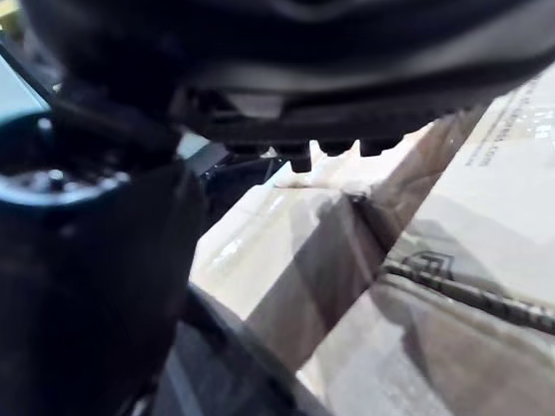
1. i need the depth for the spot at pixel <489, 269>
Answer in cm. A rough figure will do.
Somewhere near 13 centimetres.
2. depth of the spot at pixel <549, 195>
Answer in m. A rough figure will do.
I'd say 0.14 metres.
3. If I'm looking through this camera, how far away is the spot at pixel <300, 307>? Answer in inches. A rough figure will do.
Depth: 7 inches.
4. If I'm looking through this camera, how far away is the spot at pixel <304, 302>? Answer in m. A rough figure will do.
About 0.17 metres from the camera.
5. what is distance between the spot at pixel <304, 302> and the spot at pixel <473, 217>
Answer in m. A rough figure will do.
About 0.10 metres, straight-line.
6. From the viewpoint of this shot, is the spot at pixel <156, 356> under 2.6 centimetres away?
Nope
